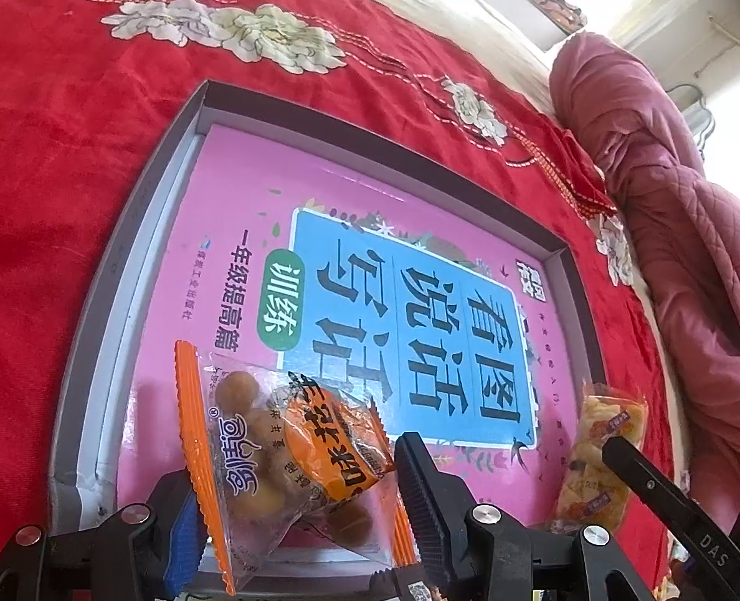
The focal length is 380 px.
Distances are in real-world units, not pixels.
1. How far does the spot at pixel (456, 497) sit from the spot at pixel (517, 425)? Reply in plain English.
In the real scene, the spot at pixel (517, 425) and the spot at pixel (456, 497) are separated by 14.9cm, point to point.
2. Work out how far the spot at pixel (169, 294) is from the camera's viewpoint. Reply in plain English.
The camera is separated from the spot at pixel (169, 294) by 14.0cm.
3. Is the separation between the spot at pixel (517, 425) and the camera under 10cm? (yes/no)
No
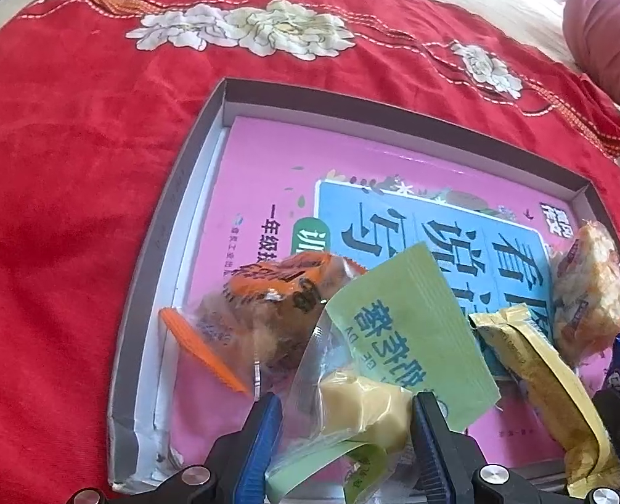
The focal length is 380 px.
4. How far does the spot at pixel (373, 182) sit from the spot at pixel (516, 16)? Reply in plain English.
In the real scene, the spot at pixel (516, 16) and the spot at pixel (373, 182) are separated by 76.5cm, point to point.
5. Work out how far the spot at pixel (470, 229) is from the camera's viewpoint. Reply in plain English.
The camera is separated from the spot at pixel (470, 229) by 22.9cm.
6. Is the separation between the spot at pixel (603, 193) and the camera under 66cm? (yes/no)
Yes
